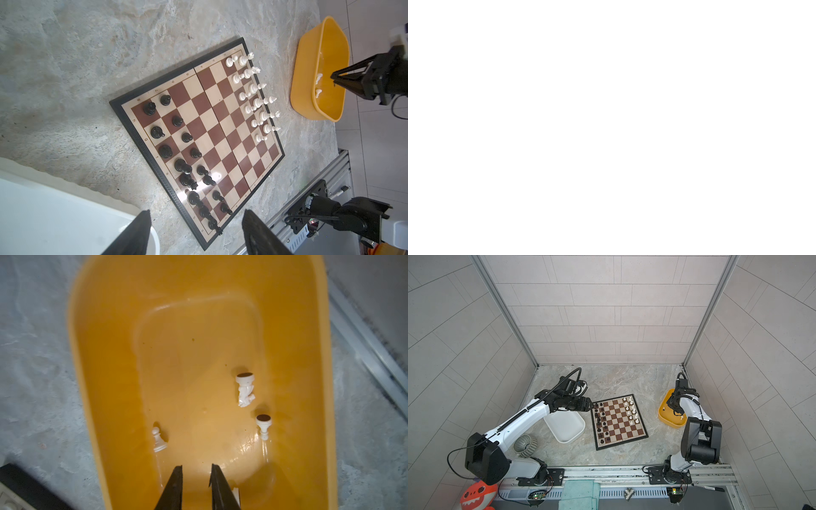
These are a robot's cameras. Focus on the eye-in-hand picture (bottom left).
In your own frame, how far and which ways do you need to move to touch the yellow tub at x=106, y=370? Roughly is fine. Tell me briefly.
Looks like 7cm to the left, 5cm up and 5cm forward.
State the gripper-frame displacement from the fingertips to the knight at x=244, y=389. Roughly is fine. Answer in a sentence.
It's 5cm to the right, 3cm up and 7cm forward.
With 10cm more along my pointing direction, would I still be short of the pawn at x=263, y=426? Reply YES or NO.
NO
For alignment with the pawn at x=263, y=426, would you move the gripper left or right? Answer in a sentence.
The answer is right.
